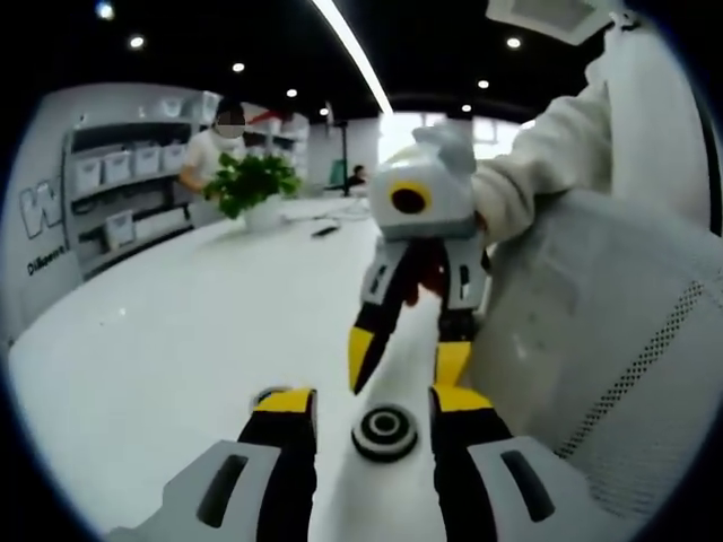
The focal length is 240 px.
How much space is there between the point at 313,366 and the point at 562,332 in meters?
0.23

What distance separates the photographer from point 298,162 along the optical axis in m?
4.05

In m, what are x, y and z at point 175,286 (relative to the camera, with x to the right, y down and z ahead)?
(-0.401, 0.018, 0.384)

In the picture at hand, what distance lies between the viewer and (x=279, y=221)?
0.86 metres

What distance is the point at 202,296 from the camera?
34.2cm

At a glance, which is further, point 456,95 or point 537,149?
point 456,95

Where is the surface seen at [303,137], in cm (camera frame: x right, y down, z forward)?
(-126.4, -275.3, 401.8)

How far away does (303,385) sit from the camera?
0.621 ft

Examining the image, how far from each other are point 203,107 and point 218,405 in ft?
9.69

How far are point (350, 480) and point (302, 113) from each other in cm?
541.2

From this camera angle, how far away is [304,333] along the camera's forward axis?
0.851 feet

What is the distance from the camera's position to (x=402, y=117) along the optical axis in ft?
14.23

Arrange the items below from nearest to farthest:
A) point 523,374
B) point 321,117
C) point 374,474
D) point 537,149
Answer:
point 374,474, point 523,374, point 537,149, point 321,117

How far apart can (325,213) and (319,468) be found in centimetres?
105.4

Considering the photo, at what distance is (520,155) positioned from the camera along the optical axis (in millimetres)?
216

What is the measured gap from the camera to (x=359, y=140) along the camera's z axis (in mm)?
4671

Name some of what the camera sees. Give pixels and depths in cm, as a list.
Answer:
- wheel (384, 429): 13.2 cm

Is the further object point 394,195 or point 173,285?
point 173,285
